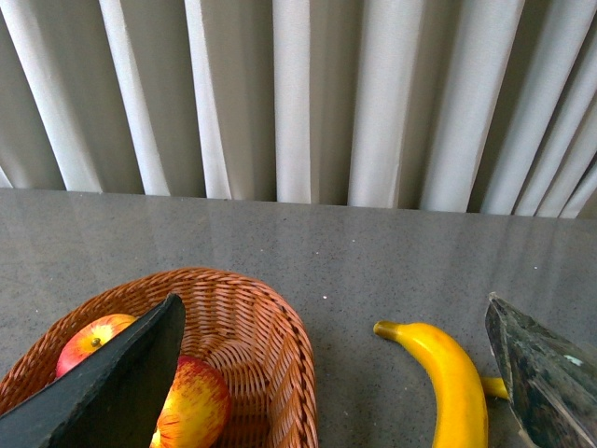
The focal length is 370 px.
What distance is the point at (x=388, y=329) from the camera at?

40.1 cm.

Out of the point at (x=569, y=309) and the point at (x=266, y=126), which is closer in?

The point at (x=569, y=309).

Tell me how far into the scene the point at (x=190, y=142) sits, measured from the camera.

68.2 cm.

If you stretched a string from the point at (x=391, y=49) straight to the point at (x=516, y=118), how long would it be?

23.3 cm.

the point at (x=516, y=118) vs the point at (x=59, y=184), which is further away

The point at (x=59, y=184).

